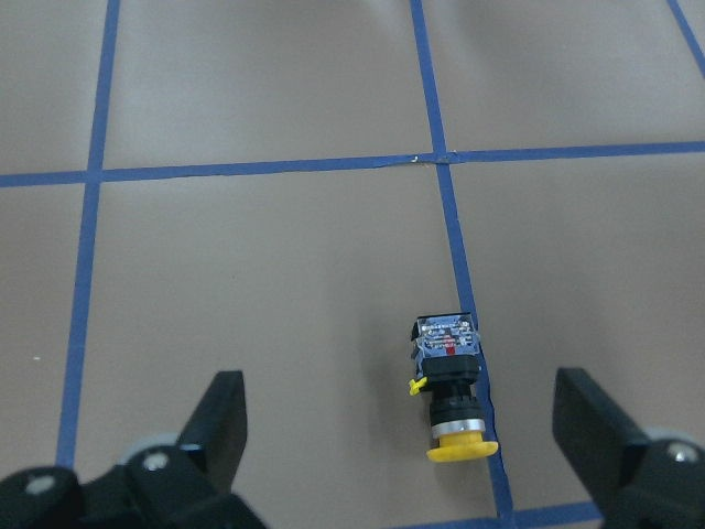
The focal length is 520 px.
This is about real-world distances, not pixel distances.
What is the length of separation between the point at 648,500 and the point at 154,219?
0.32 metres

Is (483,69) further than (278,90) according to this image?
Yes

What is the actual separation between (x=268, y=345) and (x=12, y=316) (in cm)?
15.5

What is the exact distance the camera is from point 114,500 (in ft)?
0.31

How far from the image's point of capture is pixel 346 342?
12.63 inches

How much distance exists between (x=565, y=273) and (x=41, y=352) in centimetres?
33.5

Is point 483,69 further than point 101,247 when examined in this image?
Yes

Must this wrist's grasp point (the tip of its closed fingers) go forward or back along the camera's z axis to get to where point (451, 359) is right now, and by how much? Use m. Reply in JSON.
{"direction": "forward", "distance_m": 0.131}

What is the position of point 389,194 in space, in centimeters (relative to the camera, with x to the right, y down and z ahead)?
(2.0, -4.8, 36.4)

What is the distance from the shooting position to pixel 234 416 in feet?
0.44

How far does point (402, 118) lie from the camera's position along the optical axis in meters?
0.39

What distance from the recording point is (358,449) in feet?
0.97

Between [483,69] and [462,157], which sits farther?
[483,69]

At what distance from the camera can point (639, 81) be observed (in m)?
0.42

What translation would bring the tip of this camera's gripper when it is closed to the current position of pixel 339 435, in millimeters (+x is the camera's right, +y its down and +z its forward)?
(-24, 62, 140)

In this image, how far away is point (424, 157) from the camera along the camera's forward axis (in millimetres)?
378

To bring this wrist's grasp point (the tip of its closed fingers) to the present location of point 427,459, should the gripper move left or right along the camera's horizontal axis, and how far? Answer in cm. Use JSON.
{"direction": "right", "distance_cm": 2.7}

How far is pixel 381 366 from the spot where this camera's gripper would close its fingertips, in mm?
160

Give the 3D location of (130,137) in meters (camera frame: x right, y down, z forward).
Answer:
(-0.164, -0.089, 0.365)

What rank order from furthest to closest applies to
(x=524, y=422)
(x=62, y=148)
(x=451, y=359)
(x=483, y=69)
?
(x=483, y=69)
(x=62, y=148)
(x=524, y=422)
(x=451, y=359)

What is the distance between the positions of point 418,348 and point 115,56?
31.6 cm

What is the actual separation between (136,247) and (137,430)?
114 millimetres

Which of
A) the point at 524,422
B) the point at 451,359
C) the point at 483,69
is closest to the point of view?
the point at 451,359

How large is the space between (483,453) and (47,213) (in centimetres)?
30.9

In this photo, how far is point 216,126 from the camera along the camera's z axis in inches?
14.72

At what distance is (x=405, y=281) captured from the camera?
0.34 metres

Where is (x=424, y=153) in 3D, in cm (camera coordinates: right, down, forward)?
(4.7, -8.0, 38.0)
